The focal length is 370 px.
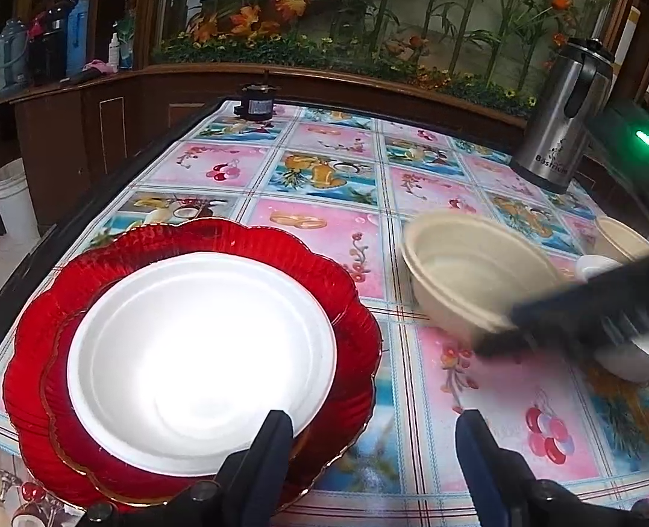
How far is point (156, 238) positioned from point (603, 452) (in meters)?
0.348

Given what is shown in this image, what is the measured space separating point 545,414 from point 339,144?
1.536 feet

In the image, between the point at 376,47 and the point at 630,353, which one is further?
the point at 376,47

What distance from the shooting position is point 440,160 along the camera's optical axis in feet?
1.893

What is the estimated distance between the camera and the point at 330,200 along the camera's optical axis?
1.289 ft

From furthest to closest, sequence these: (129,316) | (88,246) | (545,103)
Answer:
(545,103)
(88,246)
(129,316)

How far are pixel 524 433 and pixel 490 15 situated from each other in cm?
152.9

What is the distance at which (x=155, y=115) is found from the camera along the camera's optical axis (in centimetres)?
132.2

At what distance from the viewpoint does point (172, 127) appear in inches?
21.57

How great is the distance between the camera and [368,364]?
17.3 cm

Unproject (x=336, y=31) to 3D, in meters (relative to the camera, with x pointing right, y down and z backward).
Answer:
(0.013, -0.888, -1.207)

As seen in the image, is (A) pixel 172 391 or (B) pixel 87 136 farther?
(B) pixel 87 136

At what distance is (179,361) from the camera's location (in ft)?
0.649

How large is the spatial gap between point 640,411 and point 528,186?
0.466 m

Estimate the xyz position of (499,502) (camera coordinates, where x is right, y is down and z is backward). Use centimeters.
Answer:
(3.9, 5.4, -6.5)

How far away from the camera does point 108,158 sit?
133.0 cm

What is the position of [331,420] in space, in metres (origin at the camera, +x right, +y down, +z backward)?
(0.002, 0.066, -0.147)

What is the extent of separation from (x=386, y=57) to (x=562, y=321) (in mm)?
1396

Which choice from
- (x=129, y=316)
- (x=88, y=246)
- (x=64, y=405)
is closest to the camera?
(x=64, y=405)

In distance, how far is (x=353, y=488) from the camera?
0.523ft

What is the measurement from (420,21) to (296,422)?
1.476 meters

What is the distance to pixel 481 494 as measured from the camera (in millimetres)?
77

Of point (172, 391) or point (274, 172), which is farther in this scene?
point (274, 172)
